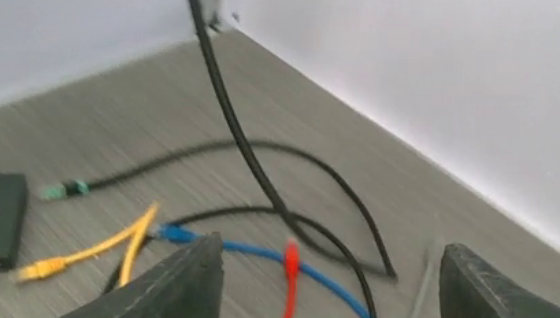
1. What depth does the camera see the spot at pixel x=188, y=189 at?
Approx. 642 millimetres.
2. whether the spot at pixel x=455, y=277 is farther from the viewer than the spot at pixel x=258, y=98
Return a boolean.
False
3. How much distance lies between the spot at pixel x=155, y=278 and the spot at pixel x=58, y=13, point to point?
Approx. 733 millimetres.
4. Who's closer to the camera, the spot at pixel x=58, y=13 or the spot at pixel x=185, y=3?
The spot at pixel x=58, y=13.
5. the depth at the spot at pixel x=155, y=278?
Approx. 113 millimetres.
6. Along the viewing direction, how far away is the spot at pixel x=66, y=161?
Approx. 650 millimetres.
